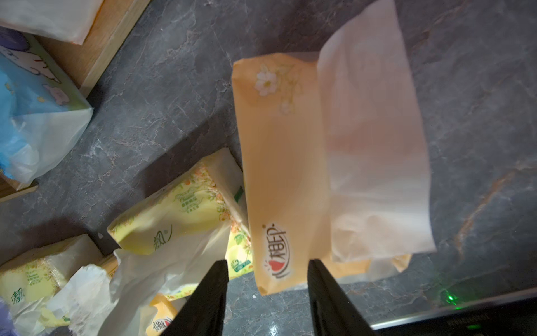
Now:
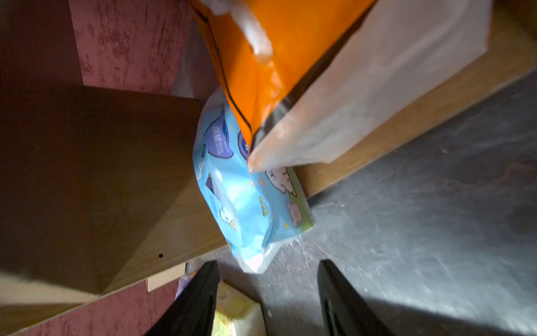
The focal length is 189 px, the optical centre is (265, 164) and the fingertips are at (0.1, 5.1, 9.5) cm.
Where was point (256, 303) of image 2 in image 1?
[81, 235]
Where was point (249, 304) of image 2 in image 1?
[71, 240]
